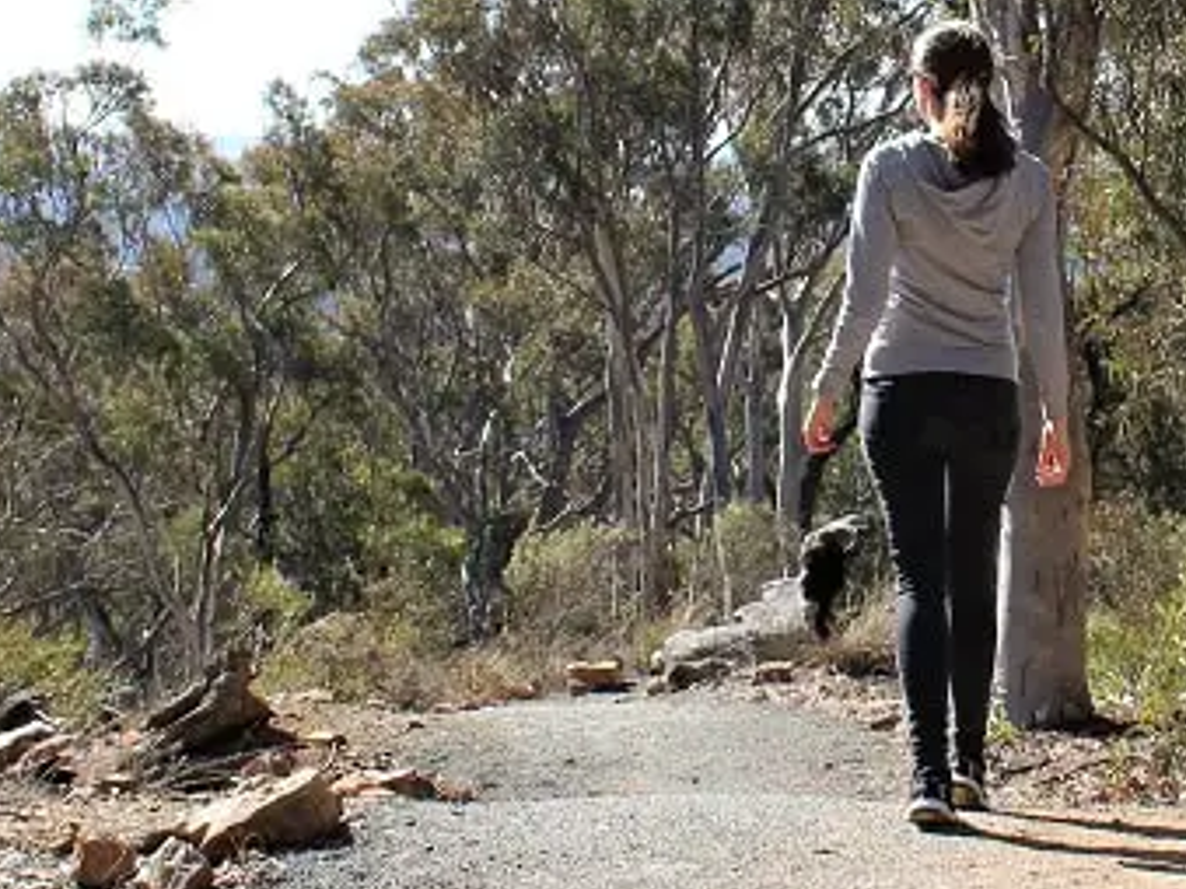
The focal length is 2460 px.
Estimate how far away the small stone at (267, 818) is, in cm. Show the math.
Edges: (194, 839), (343, 802)
Real size ≈ 33.2 cm
Size in pixels = √((343 - 194)² + (839 - 802)²) = 154 px
Distance = focal length × real size / size in pixels = 2460 × 33.2 / 154 = 530.3 cm
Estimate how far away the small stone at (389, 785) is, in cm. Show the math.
Edges: (336, 781), (439, 785)
Real size ≈ 26.8 cm
Size in pixels = √((439 - 336)² + (785 - 781)²) = 103 px
Distance = focal length × real size / size in pixels = 2460 × 26.8 / 103 = 640.1 cm
